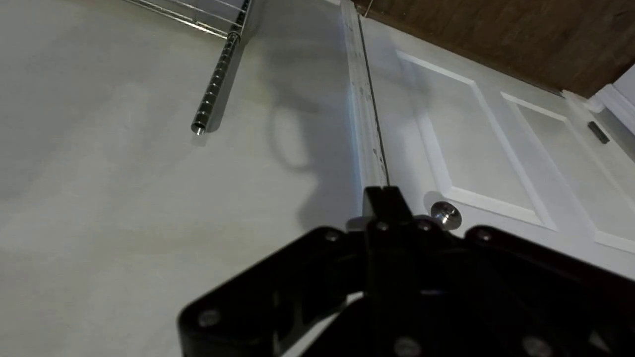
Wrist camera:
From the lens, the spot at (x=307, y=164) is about 59cm away.
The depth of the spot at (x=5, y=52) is 50cm.
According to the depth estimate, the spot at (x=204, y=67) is 65cm from the camera.
